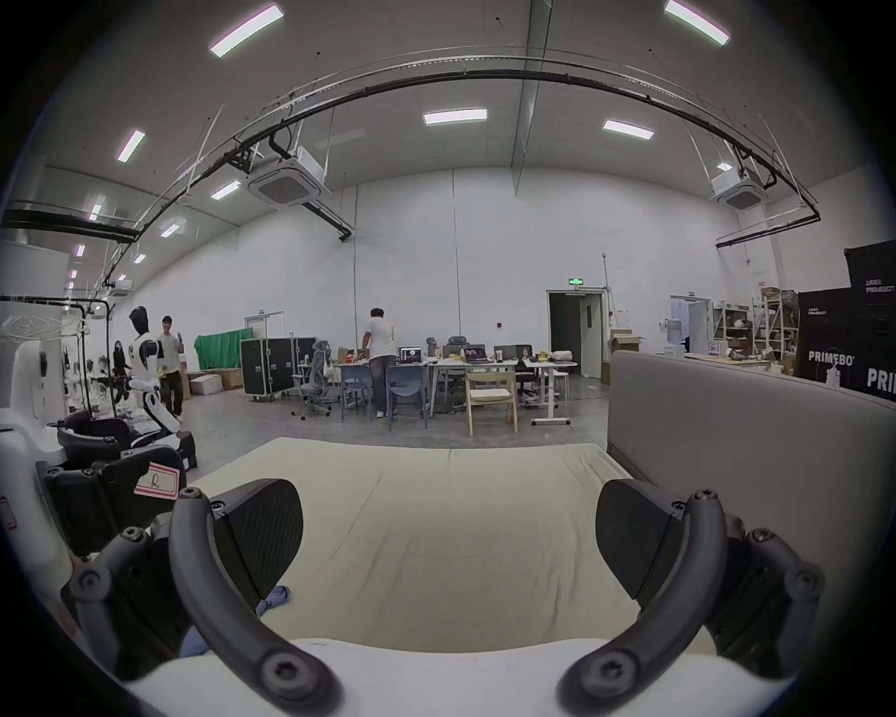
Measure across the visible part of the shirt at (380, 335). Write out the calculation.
Real size ≈ 56.3 cm
Opposite edges: (378, 317), (383, 355)
Size in the image = √((383 - 378)² + (355 - 317)²) = 38 px
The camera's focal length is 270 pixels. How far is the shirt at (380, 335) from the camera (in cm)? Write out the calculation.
Depth = focal length × real size / size in the image = 270 × 56.3 / 38 = 400.0 cm
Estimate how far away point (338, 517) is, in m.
0.768
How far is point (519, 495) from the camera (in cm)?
89.2
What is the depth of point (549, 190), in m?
5.457
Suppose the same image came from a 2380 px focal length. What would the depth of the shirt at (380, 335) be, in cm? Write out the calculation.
Depth = focal length × real size / size in the image = 2380 × 56.3 / 38 = 3526.2 cm
